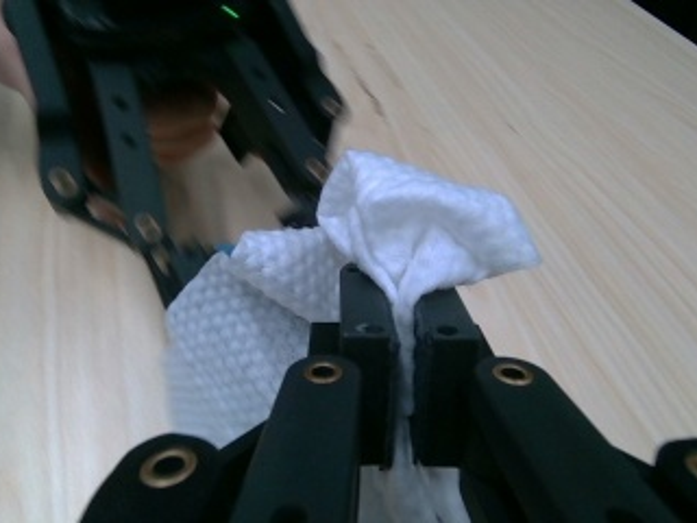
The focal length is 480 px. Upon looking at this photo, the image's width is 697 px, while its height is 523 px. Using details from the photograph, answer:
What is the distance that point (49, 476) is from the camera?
14.6cm

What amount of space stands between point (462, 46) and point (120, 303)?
0.313m

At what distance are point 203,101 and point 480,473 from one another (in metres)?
0.152

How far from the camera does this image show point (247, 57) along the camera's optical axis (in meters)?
0.143

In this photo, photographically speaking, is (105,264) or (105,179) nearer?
(105,179)

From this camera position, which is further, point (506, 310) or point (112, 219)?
point (506, 310)

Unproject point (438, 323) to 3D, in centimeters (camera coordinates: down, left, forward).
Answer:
(1.0, -1.5, 7.8)

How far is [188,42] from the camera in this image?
0.453 feet

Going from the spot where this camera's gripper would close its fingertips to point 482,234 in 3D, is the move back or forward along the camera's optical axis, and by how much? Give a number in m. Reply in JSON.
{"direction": "back", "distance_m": 0.024}

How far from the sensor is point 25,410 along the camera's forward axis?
6.18 inches

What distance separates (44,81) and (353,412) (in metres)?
0.115

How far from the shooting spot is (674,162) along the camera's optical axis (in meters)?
0.305

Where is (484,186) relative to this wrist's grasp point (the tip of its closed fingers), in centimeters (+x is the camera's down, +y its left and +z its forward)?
(-4.8, -6.8, 15.1)

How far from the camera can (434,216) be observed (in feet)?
0.292

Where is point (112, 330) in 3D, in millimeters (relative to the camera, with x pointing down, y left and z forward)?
(26, 91, 180)

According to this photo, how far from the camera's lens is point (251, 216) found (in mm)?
225

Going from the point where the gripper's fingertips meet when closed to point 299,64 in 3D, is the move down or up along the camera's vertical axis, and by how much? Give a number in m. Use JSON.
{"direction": "up", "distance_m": 0.069}

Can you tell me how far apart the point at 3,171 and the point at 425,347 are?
237 millimetres

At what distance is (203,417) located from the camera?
14.3 centimetres

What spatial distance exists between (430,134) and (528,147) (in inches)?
2.45

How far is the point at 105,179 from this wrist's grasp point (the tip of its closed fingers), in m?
0.080

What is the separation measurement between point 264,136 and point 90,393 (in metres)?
0.108

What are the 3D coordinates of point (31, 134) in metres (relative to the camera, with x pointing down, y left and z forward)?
(-0.066, 0.164, 0.241)

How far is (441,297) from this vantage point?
0.284 feet

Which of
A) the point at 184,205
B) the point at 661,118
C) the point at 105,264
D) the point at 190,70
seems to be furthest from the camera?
the point at 661,118

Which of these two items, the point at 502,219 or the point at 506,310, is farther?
the point at 506,310

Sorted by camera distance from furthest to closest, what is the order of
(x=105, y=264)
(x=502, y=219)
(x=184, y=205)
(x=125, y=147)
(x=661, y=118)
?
(x=661, y=118), (x=184, y=205), (x=105, y=264), (x=125, y=147), (x=502, y=219)
